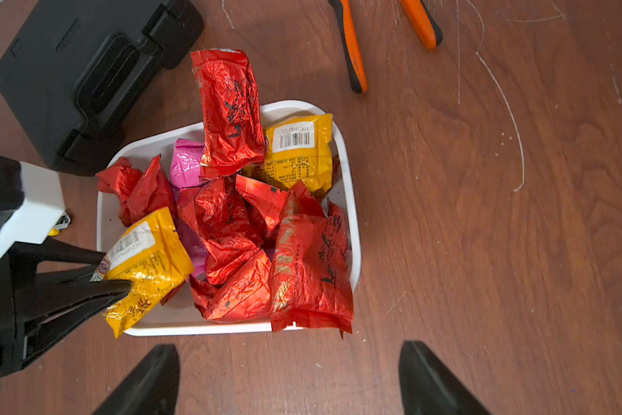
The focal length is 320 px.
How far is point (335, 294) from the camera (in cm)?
20.2
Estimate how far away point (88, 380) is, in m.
0.368
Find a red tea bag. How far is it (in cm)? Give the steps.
Location: (234, 132)
Edge pixels: (203, 115), (259, 110)
Apparent span = sqrt((259 - 203)^2 + (115 - 110)^2) = 56 px
True span ≈ 4.4 cm
Depth = focal length * true span / apparent span = 320 * 4.4 / 56 = 25.1 cm
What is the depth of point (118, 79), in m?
0.373
